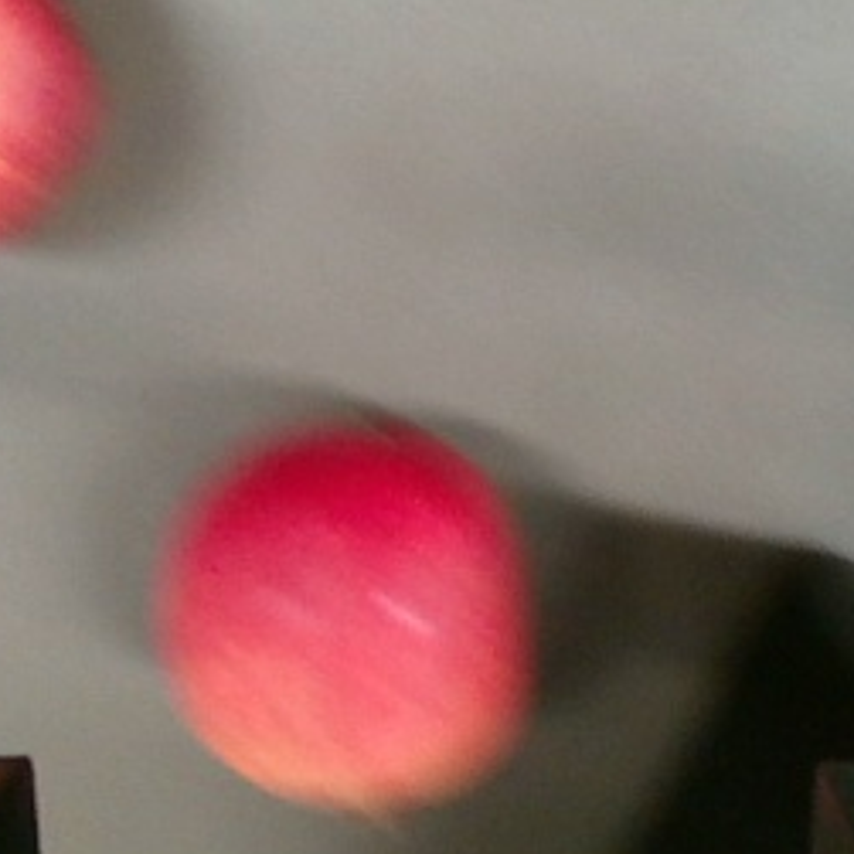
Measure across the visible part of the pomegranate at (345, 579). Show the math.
True span ~ 7.8 cm
Edge pixels: (345, 423), (345, 811)
Span in pixels = 811 - 423 = 388 px
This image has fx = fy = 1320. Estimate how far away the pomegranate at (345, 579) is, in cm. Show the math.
Distance from the camera = focal length * true span / span in pixels = 1320 * 7.8 / 388 = 26.5 cm
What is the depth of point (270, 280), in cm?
30.0
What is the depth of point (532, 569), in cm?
32.0
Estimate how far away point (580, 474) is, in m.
0.315
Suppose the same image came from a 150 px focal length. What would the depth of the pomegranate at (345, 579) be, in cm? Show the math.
Distance from the camera = focal length * true span / span in pixels = 150 * 7.8 / 388 = 3.0 cm
